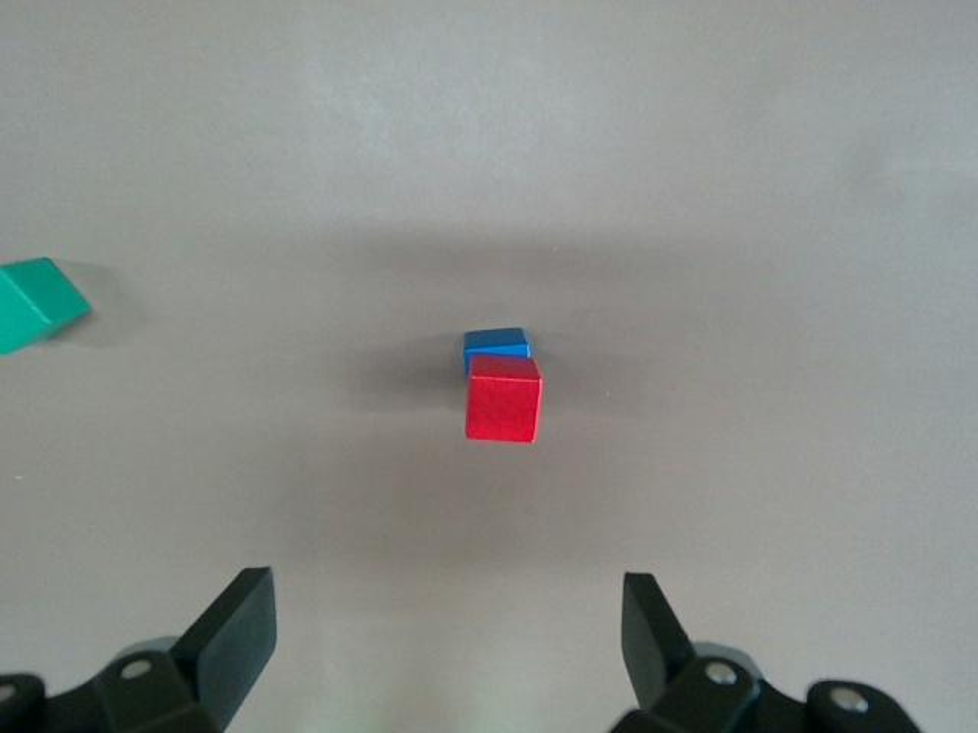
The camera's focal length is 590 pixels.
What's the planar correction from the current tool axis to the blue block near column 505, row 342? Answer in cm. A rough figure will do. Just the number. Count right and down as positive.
[2, -5]
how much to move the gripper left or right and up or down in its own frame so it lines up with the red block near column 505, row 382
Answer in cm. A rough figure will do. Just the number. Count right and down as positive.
[2, -2]
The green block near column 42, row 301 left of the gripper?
Yep.
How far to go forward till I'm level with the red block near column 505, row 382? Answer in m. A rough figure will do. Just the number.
0.24
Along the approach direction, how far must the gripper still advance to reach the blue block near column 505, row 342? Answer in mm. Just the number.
298
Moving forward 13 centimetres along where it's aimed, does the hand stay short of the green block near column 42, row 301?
Yep.
